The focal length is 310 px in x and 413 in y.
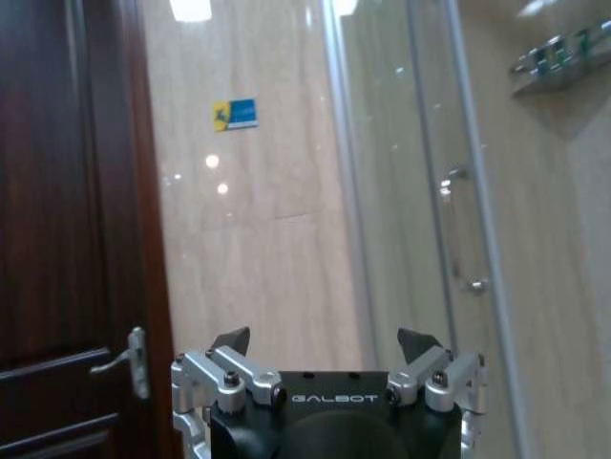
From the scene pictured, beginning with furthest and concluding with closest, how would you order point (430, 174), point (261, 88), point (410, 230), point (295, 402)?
point (261, 88) → point (410, 230) → point (430, 174) → point (295, 402)

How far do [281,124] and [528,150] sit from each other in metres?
0.818

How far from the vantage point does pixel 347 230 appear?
2.898 ft

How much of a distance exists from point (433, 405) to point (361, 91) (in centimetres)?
81.8

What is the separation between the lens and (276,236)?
857 millimetres

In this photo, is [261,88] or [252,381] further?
[261,88]

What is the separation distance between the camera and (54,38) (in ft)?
2.893

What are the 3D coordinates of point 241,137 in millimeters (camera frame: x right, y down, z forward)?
(-188, -199, 863)

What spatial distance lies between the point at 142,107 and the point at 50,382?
1.946ft

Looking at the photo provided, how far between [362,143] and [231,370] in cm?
76.1

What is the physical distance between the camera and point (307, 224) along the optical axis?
0.875m

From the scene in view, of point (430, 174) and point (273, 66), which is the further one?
point (273, 66)

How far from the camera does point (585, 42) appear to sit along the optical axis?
943 millimetres

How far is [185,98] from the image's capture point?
848 millimetres

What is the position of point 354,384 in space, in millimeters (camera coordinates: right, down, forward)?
(23, 57, 156)

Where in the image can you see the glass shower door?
(420, 192)

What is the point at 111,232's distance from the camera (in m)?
0.873

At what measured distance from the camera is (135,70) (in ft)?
2.669
